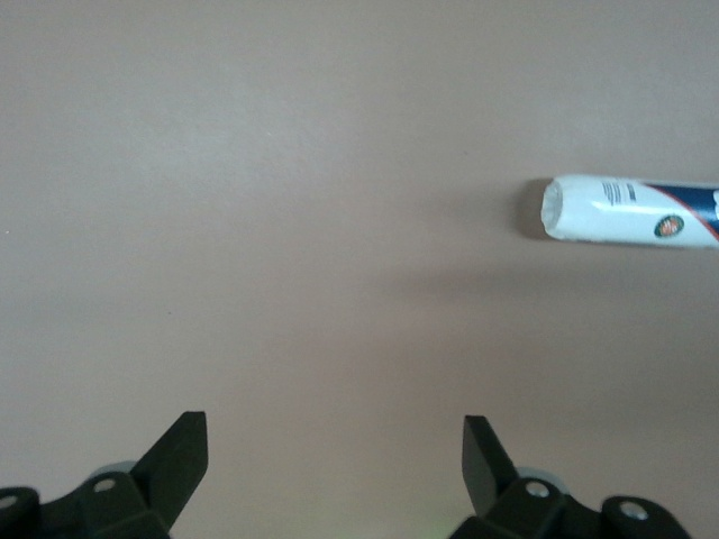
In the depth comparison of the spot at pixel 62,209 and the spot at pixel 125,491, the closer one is the spot at pixel 125,491.
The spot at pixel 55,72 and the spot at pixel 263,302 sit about 15 inches from each other.
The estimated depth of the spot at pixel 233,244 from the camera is 22 inches.
